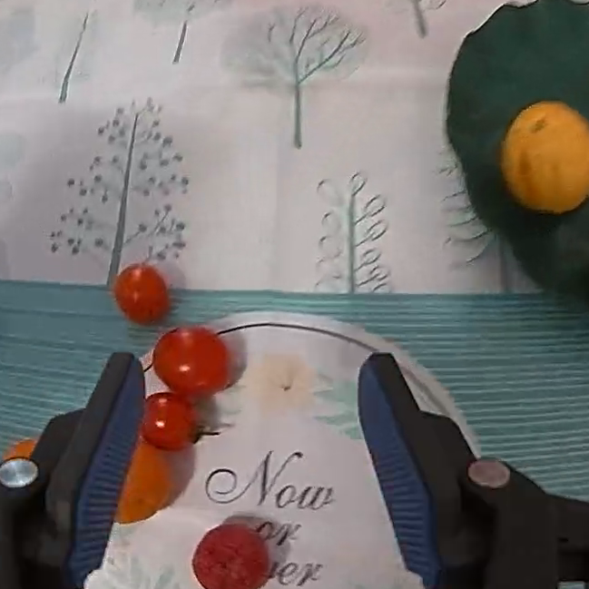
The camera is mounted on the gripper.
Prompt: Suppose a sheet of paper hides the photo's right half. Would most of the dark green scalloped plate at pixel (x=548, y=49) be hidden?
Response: yes

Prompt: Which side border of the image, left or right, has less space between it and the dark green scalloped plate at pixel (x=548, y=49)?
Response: right

